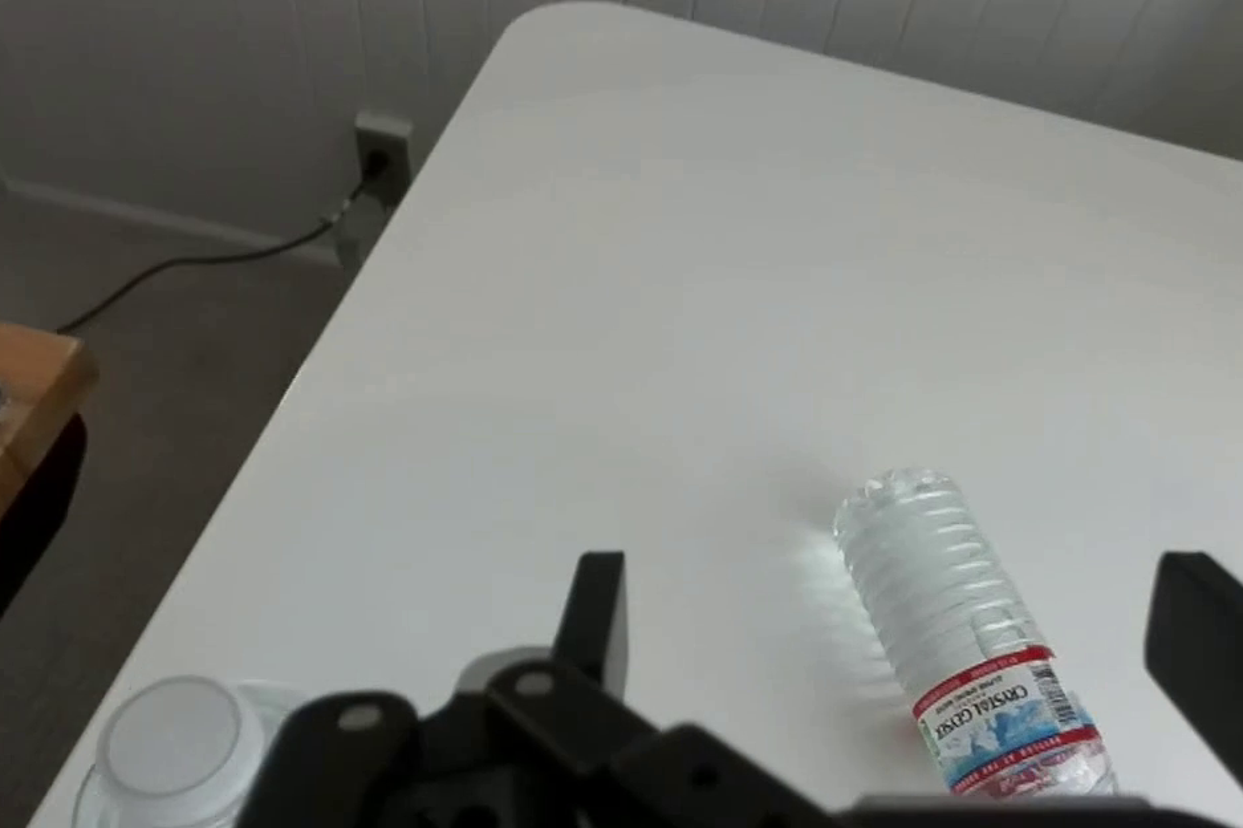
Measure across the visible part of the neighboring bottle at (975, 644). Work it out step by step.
Physical size ~ 6.0 cm
Endpoints: (901, 683), (1030, 617)
Apparent size = sqrt((1030 - 901)**2 + (683 - 617)**2) = 145 px
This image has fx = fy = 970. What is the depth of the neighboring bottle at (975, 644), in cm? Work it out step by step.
Depth = focal length * physical size / apparent size = 970 * 6.0 / 145 = 40.1 cm
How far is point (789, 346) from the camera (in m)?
0.56
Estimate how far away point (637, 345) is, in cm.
54.2
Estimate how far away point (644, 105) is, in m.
0.68
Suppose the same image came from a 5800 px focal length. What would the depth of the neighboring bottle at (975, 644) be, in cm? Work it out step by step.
Depth = focal length * physical size / apparent size = 5800 * 6.0 / 145 = 240.0 cm
